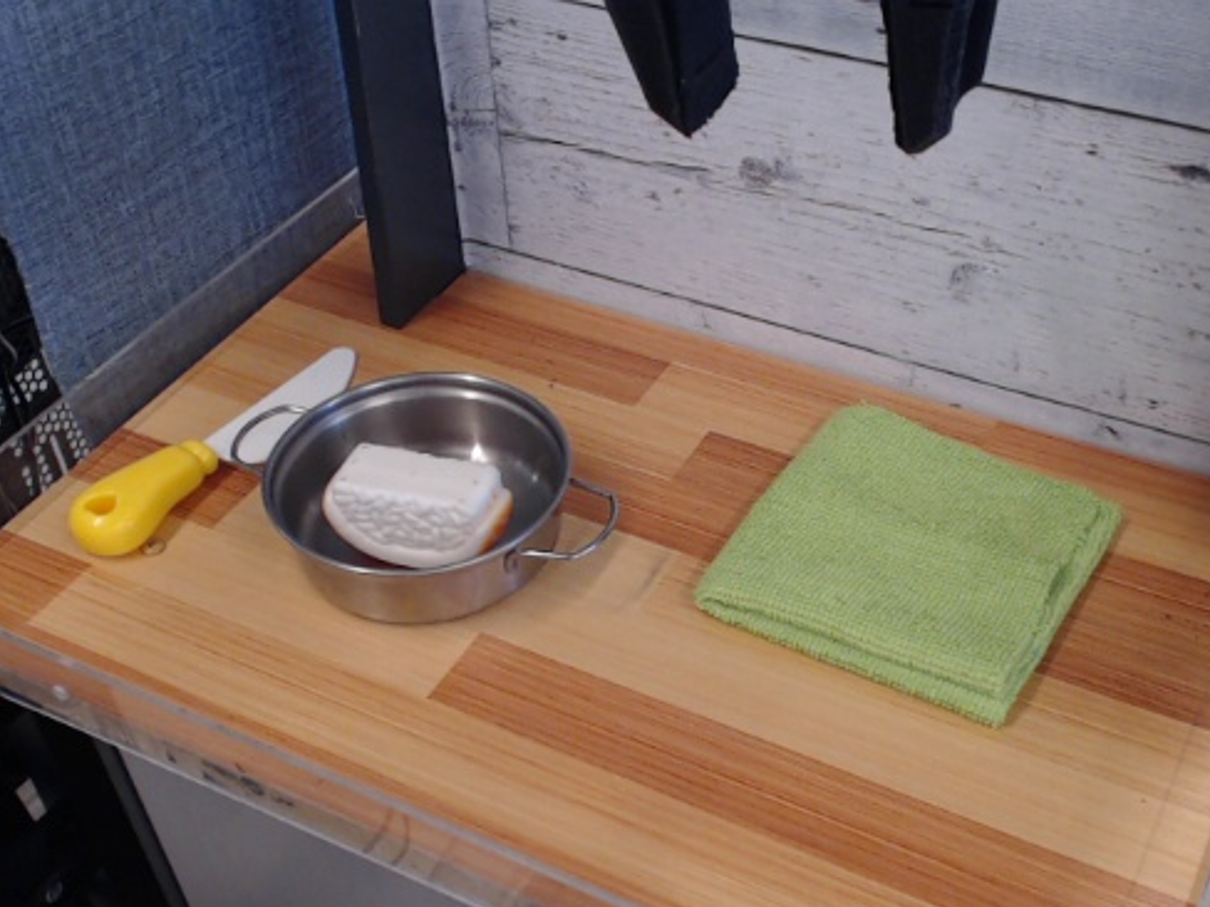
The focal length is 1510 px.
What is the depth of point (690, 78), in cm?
33.1
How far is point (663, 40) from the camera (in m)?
0.317
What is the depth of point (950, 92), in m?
0.299
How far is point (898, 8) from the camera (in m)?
0.287
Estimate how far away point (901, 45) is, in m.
0.293
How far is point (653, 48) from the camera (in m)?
0.320
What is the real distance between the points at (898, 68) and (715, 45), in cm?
5.7
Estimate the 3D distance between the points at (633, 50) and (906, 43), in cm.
6.3
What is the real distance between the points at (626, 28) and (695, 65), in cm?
2.0
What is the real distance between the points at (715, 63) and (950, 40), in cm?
6.8
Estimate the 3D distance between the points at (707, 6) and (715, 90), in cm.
1.9
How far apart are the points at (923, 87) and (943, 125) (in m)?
0.010
